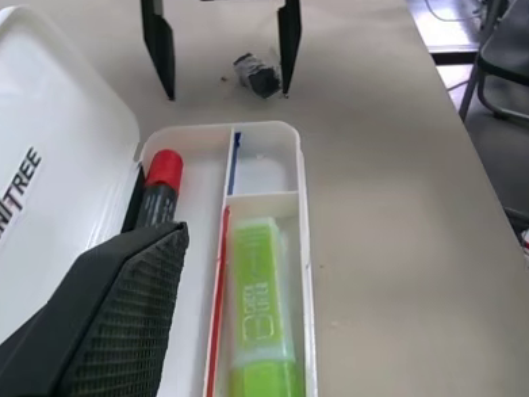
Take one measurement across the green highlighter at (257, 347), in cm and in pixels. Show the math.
Real span ~ 2.4 cm
Edge pixels: (232, 347), (294, 347)
Span in pixels = 294 - 232 = 62 px
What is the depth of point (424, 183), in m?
0.288
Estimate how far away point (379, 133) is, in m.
0.321
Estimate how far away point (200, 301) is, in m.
0.235
